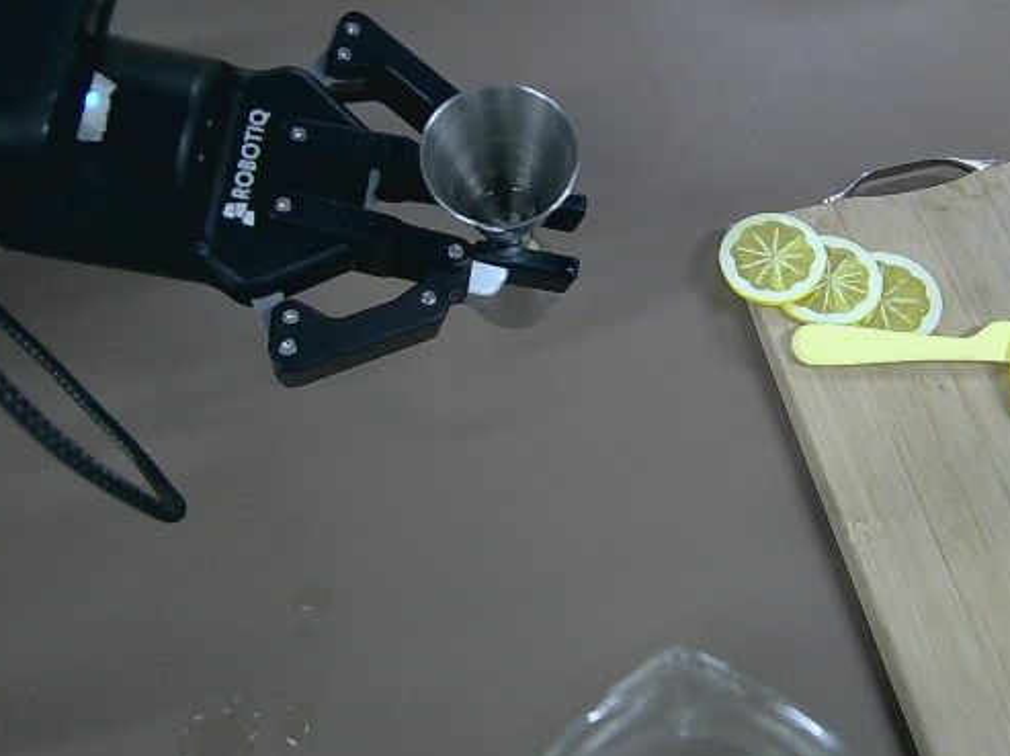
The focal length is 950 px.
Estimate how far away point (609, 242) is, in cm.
55.3
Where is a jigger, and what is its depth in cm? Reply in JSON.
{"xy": [500, 156], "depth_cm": 31.1}
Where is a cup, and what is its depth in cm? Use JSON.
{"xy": [691, 746], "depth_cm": 42.7}
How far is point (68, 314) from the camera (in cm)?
52.8
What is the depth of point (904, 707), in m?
0.432
